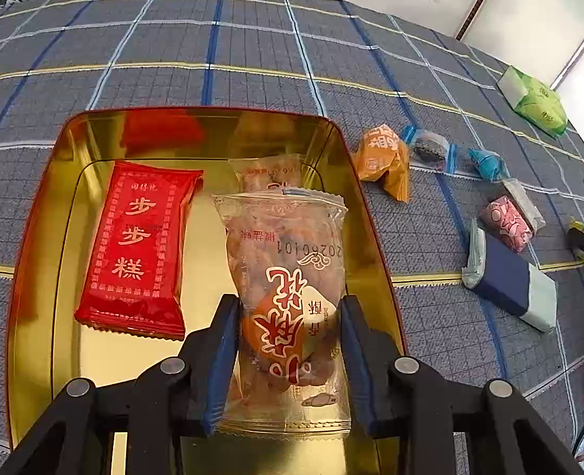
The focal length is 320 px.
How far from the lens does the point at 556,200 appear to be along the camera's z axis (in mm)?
332

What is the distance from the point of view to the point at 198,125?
0.189m

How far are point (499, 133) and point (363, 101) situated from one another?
0.220 m

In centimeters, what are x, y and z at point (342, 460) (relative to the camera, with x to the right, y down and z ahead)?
(2.8, 12.4, 14.8)

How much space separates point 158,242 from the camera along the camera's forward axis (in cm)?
16.9

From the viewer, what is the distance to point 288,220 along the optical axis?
0.113 metres

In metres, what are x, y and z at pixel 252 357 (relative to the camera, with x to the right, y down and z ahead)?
(-0.013, 0.040, 0.102)

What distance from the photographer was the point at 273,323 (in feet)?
0.335

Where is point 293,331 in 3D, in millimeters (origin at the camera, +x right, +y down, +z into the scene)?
(1, 31, 102)

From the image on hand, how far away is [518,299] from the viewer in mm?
212

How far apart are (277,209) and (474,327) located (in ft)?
0.612

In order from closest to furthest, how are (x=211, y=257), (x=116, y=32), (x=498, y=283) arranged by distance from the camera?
1. (x=211, y=257)
2. (x=498, y=283)
3. (x=116, y=32)

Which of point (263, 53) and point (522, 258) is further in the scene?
point (263, 53)

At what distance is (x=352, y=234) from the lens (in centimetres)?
18.6

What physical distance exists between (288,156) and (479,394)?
182mm

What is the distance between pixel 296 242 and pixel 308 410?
59 millimetres

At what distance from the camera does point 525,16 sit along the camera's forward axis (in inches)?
21.42

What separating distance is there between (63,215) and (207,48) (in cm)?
23.7

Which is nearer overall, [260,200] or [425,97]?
[260,200]

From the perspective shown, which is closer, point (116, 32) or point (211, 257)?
point (211, 257)

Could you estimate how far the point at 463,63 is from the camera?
1.531ft

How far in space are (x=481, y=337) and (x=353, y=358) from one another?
0.175m

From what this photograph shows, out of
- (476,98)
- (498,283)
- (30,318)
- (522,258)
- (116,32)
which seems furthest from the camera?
(476,98)
